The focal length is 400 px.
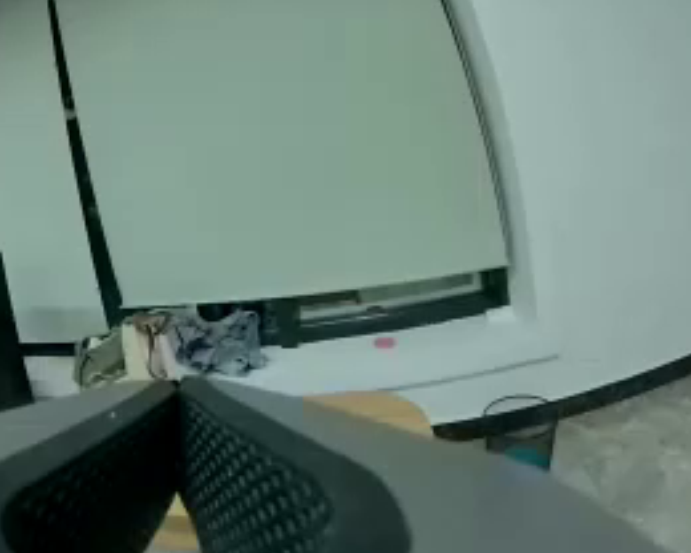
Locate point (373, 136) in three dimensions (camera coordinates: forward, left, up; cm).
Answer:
(151.3, -12.5, 51.7)

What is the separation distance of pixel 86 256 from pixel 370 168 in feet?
4.427

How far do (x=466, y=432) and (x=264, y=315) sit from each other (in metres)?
0.942

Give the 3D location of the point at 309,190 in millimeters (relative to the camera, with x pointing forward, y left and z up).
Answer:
(1564, 130, 333)

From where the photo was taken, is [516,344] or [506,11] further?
[516,344]

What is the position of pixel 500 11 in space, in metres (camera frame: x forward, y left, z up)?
(1.248, -0.601, 0.847)

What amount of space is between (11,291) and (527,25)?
2628mm

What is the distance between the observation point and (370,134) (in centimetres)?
150.9

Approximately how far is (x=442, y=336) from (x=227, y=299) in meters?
0.880

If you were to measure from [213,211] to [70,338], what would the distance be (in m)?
1.040

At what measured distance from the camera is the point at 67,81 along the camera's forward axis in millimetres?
1422

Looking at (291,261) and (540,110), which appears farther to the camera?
(291,261)

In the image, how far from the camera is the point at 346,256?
64.15 inches

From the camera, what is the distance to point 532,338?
1546 millimetres

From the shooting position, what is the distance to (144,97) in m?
1.451

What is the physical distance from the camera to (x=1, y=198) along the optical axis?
60.05 inches

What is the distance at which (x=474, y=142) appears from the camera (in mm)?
1517

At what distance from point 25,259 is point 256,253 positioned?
1.245 meters

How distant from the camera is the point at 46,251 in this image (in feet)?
5.269

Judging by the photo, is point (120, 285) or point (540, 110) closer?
point (540, 110)

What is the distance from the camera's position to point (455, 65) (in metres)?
1.446
